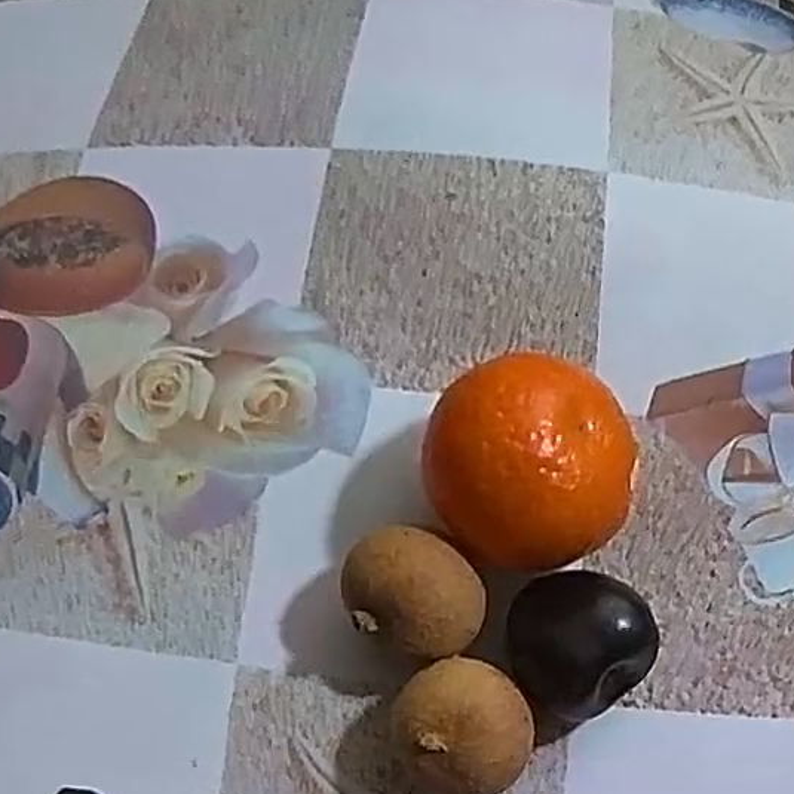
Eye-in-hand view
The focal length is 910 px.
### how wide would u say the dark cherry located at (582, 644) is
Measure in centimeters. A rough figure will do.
Best guess: 3 centimeters.

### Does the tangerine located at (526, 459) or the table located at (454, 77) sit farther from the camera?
the table

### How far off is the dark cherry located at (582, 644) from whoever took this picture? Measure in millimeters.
About 159 millimeters.

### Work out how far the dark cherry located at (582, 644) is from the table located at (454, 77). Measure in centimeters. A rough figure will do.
The distance is about 15 centimeters.

